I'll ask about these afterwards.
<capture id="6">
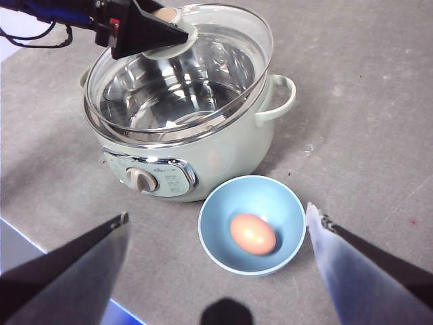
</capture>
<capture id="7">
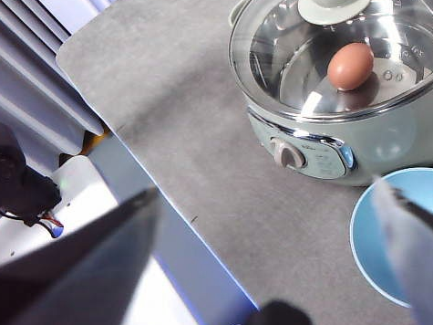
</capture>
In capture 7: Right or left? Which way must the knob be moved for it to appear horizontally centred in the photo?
left
